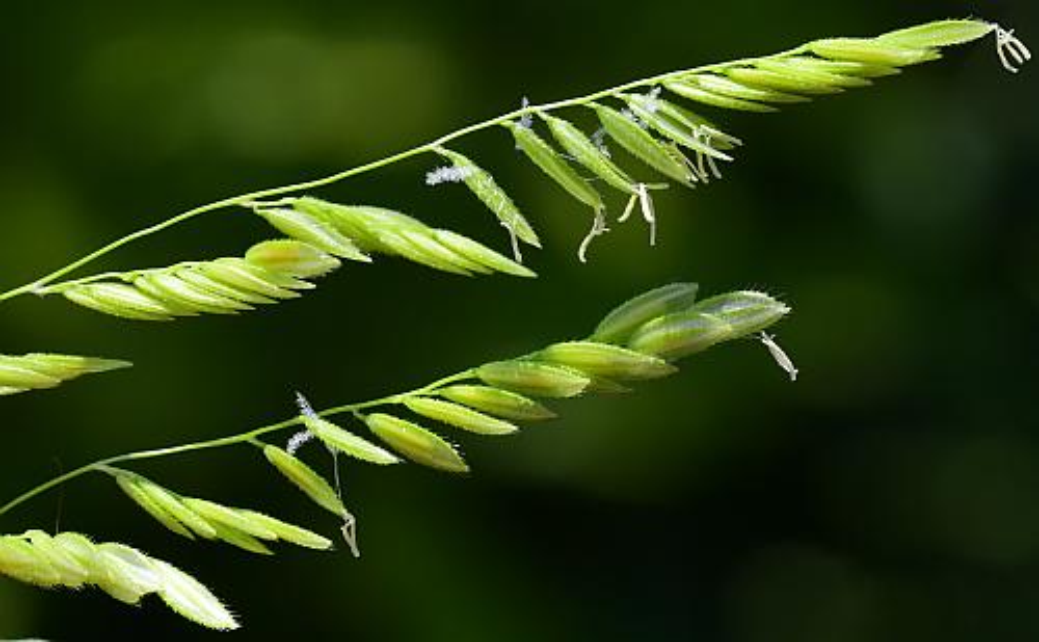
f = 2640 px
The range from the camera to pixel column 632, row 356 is 67 mm.
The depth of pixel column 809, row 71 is 65 mm.
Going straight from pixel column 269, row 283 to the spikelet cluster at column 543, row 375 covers 8 mm.
